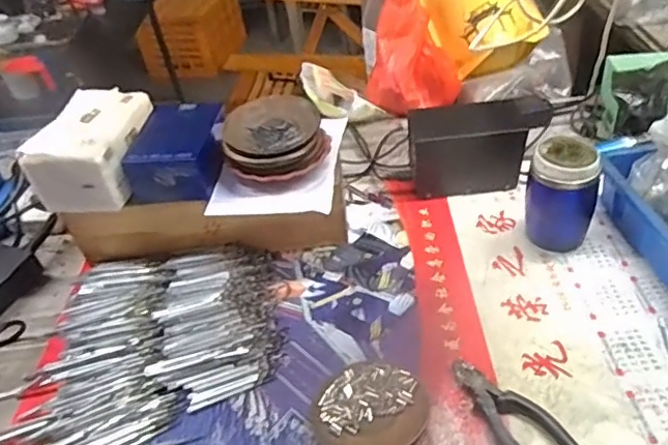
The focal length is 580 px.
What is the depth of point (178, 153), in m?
0.71
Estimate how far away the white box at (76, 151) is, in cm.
71.8
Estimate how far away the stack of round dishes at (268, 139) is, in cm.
73.5
